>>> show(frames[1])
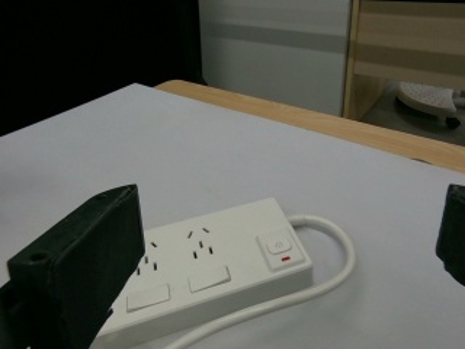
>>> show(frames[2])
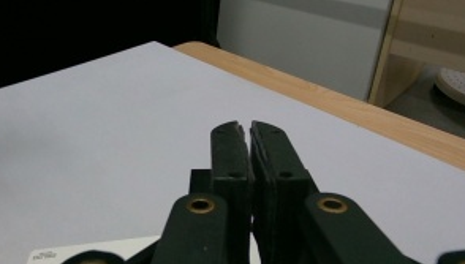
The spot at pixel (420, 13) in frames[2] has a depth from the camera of 1251 mm.
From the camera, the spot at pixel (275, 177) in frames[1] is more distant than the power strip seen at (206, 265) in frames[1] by 117 mm.
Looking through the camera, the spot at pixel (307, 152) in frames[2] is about 362 mm away.
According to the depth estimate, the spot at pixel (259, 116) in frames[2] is 419 mm from the camera.
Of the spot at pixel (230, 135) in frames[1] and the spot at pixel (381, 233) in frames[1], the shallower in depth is the spot at pixel (381, 233) in frames[1].
